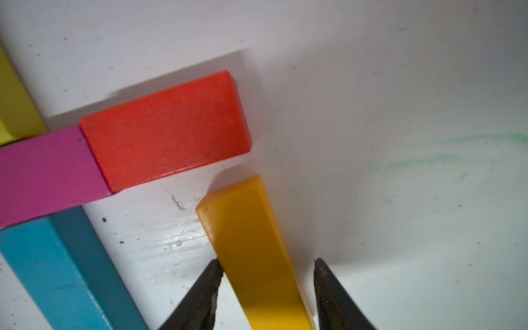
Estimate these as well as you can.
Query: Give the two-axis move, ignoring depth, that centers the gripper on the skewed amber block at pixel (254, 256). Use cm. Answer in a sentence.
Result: The planar move that aligns the end effector with the skewed amber block at pixel (254, 256) is 0.4 cm to the left and 1.8 cm up.
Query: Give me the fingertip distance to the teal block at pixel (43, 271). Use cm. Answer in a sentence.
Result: The distance separating the teal block at pixel (43, 271) from the fingertips is 10.0 cm.
